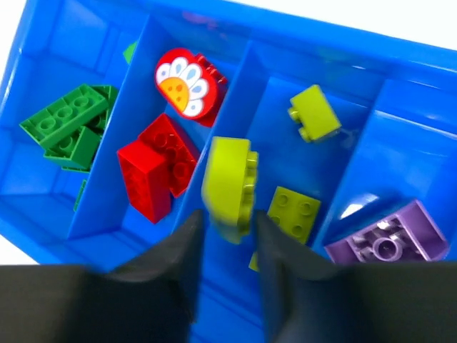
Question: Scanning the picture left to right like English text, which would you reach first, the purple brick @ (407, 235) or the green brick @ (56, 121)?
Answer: the green brick

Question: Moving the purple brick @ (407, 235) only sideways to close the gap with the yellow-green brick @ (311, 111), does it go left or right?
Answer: left

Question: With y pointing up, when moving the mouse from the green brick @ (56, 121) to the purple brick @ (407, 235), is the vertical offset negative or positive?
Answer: negative

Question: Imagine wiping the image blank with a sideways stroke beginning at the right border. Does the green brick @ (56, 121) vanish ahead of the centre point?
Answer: no

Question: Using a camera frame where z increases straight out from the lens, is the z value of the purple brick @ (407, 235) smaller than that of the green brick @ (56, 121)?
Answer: yes

